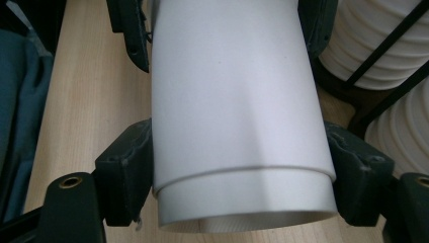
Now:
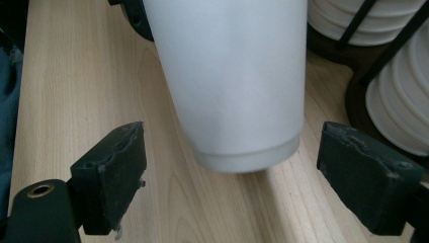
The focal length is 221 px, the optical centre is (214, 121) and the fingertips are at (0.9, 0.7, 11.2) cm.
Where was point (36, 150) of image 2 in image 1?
[59, 144]
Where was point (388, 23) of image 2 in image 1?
[391, 74]
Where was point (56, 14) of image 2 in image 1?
[89, 19]
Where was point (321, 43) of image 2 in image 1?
[330, 81]
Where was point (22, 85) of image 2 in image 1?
[51, 82]
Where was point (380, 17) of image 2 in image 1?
[385, 68]
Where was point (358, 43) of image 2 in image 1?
[363, 86]
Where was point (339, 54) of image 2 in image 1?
[345, 93]
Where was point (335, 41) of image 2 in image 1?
[342, 81]
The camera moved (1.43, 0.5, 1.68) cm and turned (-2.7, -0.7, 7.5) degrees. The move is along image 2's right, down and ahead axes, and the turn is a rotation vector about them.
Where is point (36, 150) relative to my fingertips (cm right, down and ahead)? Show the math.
Match in image 1: (59, 144)
Lens distortion: small
Without the rotation = (59, 144) rotated by (2.7, 0.7, -7.5) degrees = (67, 153)
Disparity in x = 67 - 36 = 31 px
Pixels from centre = 67 - 214 = -147 px
Depth = (focal length × move right - pixels from centre × move ahead) / disparity = (221 × 1.43 - (-147) × 1.68) / 31 = (316.03 - (-246.96)) / 31 = 562.99 / 31 = 18.2 cm
Right of the camera = (x - centre x) × depth / focal length = (36 - 214) × 18.2 / 221 = -14.7 cm
Down from the camera = (y - centre y) × depth / focal length = (150 - 121) × 18.2 / 221 = 2.4 cm
From the fingertips = (right, down, depth) - fingertips = (-14.7, 2.4, 18.2) - (0.9, 0.7, 11.2) = (-15.6, 1.7, 7.0) cm
If I closed now, would that point be between the fingertips? no
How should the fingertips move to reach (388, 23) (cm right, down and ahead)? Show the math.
Match in image 1: (391, 74)
Lens distortion: small
Without the rotation = (391, 74) rotated by (2.7, 0.7, -7.5) degrees = (389, 39)
Disparity in y = 39 - 23 = 16 px
Pixels from centre = 39 - 121 = -82 px
Depth = (focal length × move down - pixels from centre × move ahead) / disparity = (221 × 0.5 - (-82) × 1.68) / 16 = (110.5 - (-137.76)) / 16 = 248.26 / 16 = 15.5 cm
Right of the camera ≈ 12.4 cm
Down from the camera ≈ -6.9 cm
From the fingertips = (right, down, depth) - fingertips = (12.4, -6.9, 15.5) - (0.9, 0.7, 11.2) = (11.5, -7.6, 4.3) cm
If I closed now, would that point be between the fingertips? no
